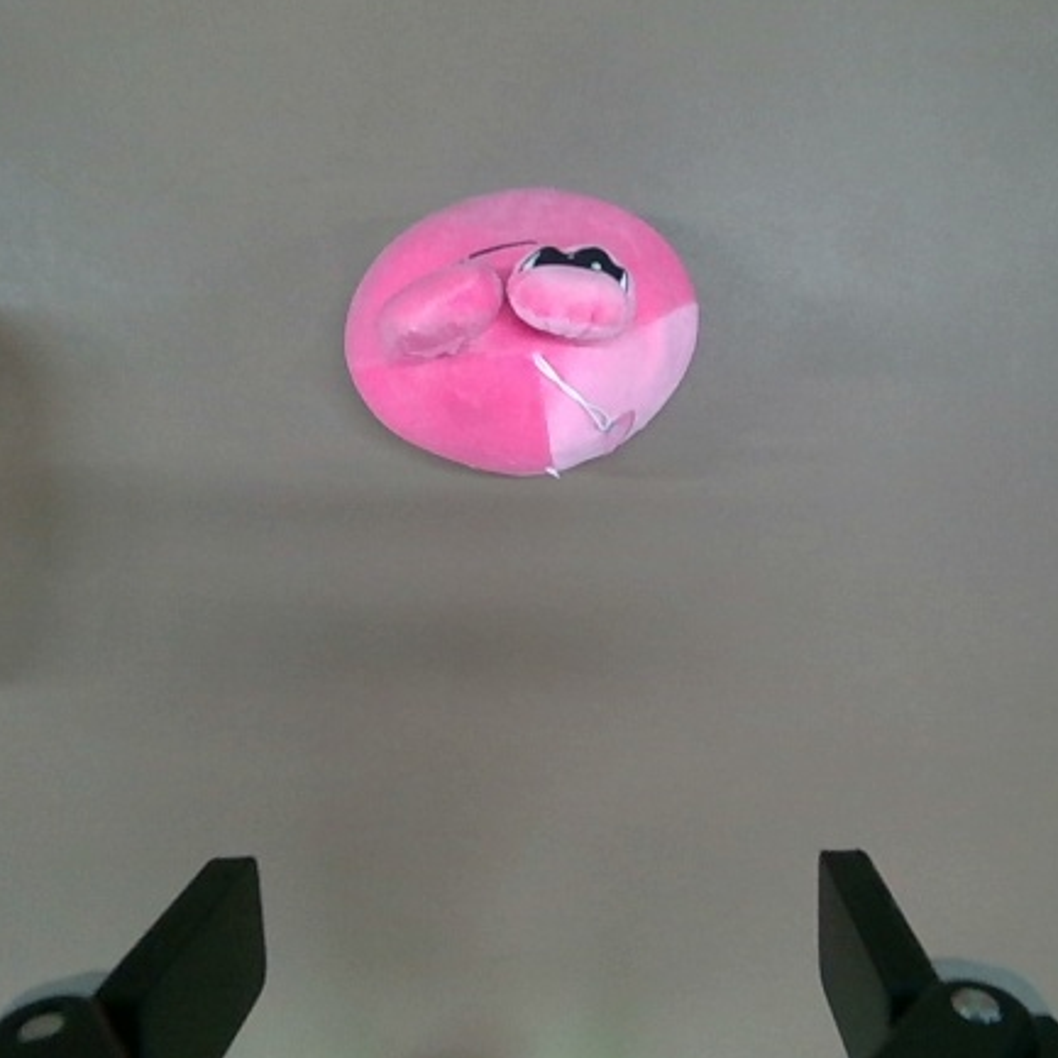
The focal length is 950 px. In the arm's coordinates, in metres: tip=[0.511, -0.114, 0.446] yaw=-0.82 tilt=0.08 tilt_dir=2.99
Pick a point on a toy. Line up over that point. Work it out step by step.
Toy: pixel (529, 331)
Where the gripper would land: (626, 499)
Gap right in the image ~ -0.040 m
Gap up in the image ~ 0.100 m
Image right, in the arm's axes = (cos(yaw), sin(yaw)) = (cos(-0.82), sin(-0.82)) = (0.682, -0.731)
Image up, in the arm's axes = (-sin(yaw), cos(yaw)) = (0.731, 0.682)
Move = gap right * image right + gap up * image up = -0.040 * (0.682, -0.731) + 0.100 * (0.731, 0.682) = (0.046, 0.097) m
Goal = tip + move = (0.511, -0.114) + (0.046, 0.097) = (0.557, -0.017) m
Distance to move = sqrt(0.046**2 + 0.097**2) = 0.107 m
Already lined up (within 0.02 m)? 0.107 >= 0.02, so no
